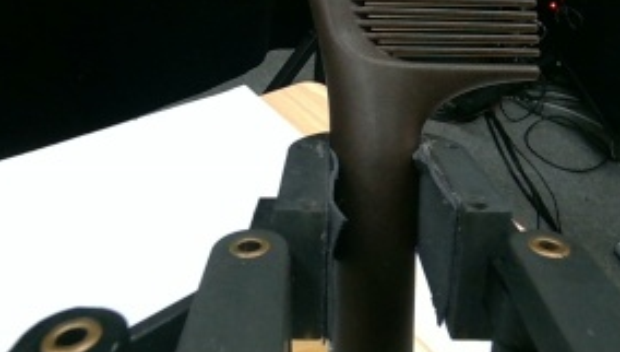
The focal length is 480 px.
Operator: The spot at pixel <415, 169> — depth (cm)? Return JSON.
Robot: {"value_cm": 9.7}
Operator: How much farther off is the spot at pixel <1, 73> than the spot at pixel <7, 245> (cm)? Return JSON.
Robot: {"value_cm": 18.7}
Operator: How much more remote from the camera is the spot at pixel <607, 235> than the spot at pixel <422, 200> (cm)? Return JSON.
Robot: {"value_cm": 117.0}
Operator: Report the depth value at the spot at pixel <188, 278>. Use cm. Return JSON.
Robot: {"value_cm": 32.6}
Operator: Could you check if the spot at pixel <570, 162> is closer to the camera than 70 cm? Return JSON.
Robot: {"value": false}
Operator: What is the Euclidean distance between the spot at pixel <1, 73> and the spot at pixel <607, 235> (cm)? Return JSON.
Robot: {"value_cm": 139.7}
